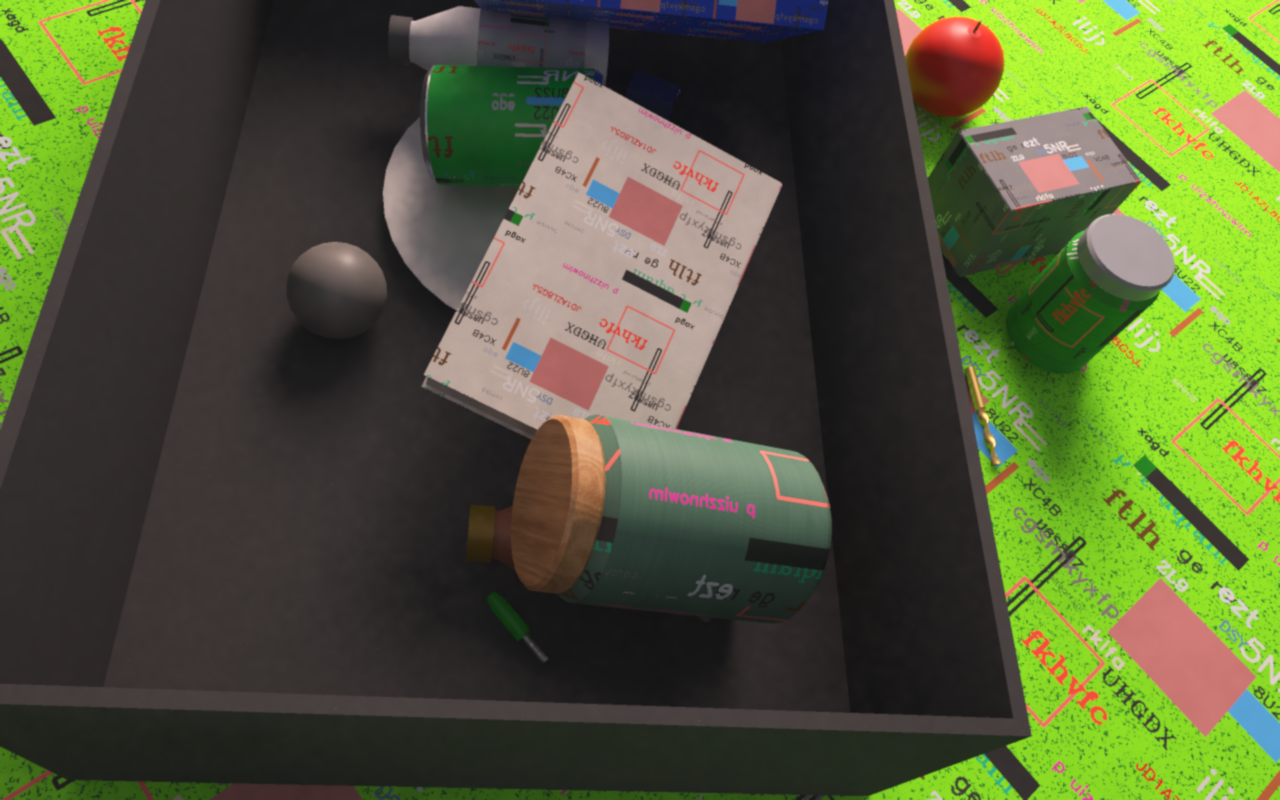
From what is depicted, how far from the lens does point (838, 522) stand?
0.600 m

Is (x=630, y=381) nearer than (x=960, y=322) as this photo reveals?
Yes

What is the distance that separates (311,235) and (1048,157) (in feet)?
1.637

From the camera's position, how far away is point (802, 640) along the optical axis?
1.883ft

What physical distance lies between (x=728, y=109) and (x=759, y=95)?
32mm

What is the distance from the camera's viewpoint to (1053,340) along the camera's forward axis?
673 mm

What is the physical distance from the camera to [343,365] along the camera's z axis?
60.4cm

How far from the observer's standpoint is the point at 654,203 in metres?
0.545

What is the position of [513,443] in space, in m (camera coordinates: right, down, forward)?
(-0.075, 0.026, 0.600)

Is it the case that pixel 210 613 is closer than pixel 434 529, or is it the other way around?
pixel 210 613

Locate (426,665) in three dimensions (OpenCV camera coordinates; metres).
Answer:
(-0.112, 0.139, 0.529)

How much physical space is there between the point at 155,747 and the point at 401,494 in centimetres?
19.7

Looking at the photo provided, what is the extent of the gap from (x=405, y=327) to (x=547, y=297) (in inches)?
5.56

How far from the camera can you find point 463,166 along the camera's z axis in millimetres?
626

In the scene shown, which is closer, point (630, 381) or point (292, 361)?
point (630, 381)

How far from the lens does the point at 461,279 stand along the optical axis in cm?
63.5

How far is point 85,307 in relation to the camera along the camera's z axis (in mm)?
433

